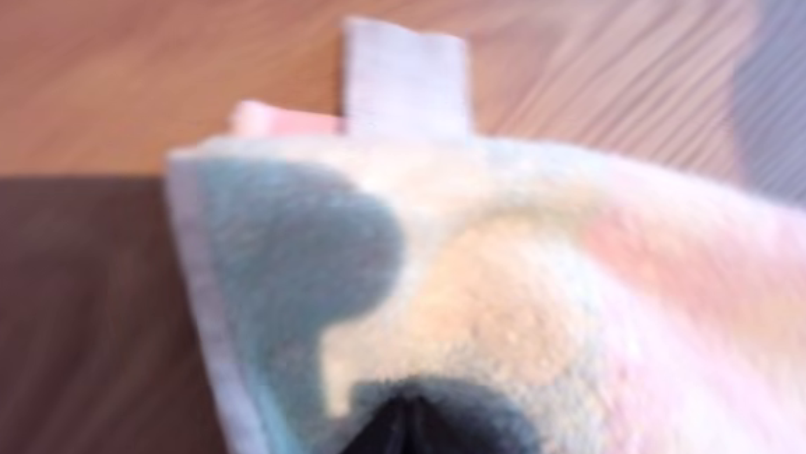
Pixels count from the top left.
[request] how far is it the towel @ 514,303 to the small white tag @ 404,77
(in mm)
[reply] It's about 62 mm.
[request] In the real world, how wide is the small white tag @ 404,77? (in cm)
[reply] It measures about 3.2 cm.
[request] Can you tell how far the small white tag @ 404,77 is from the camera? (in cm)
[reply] I'd say 15.4 cm.
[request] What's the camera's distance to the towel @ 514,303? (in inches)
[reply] The depth is 5.3 in.
